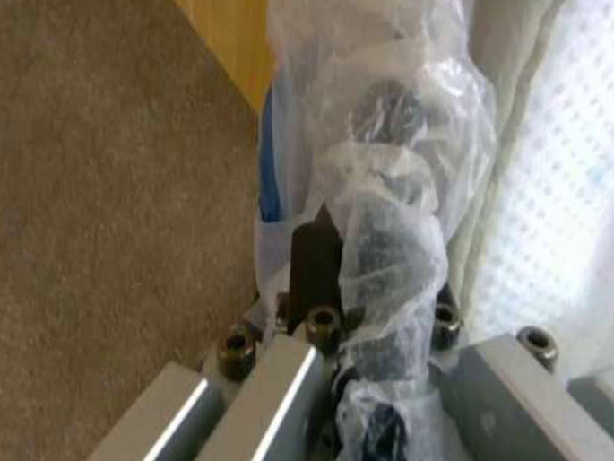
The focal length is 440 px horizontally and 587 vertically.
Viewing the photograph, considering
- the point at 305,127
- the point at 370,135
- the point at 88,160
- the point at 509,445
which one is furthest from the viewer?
the point at 88,160

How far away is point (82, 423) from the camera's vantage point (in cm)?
34.7

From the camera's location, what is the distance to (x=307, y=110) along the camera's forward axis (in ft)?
0.420

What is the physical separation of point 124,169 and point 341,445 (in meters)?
0.345

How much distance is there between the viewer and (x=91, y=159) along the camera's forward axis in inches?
15.07

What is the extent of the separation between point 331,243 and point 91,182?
330 millimetres

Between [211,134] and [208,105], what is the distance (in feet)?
0.074

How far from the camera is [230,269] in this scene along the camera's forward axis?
391 millimetres

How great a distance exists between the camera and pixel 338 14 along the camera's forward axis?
0.123 m

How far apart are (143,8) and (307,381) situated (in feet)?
1.334

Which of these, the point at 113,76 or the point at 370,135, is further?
the point at 113,76

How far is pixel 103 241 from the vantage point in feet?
1.224

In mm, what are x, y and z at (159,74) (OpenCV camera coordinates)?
(-138, -110, 409)

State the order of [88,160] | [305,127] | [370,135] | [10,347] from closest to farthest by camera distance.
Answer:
[370,135] → [305,127] → [10,347] → [88,160]

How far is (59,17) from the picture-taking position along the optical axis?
0.399 metres

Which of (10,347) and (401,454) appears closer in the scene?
(401,454)

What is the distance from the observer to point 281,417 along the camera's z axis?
79 millimetres

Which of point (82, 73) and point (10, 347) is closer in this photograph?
point (10, 347)

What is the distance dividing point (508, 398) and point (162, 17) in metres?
0.421

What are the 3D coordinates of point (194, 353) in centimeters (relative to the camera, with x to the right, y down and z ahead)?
(-9.5, 7.8, 37.2)

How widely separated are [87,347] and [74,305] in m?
0.028

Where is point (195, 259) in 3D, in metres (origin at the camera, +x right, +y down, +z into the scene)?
(-0.098, 0.019, 0.386)

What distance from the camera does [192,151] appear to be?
0.402m
